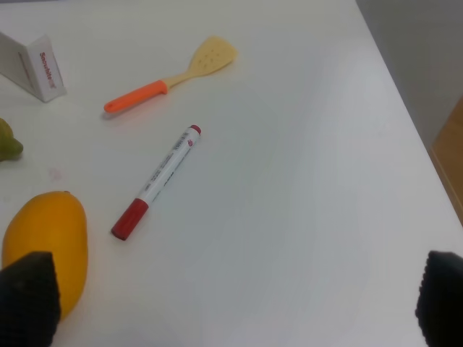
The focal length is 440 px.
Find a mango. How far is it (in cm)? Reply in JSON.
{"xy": [45, 242], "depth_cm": 33.3}
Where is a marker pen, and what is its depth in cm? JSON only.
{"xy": [157, 181], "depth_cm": 41.8}
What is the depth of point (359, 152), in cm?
47.1
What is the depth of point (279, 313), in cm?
35.7
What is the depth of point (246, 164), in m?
0.45
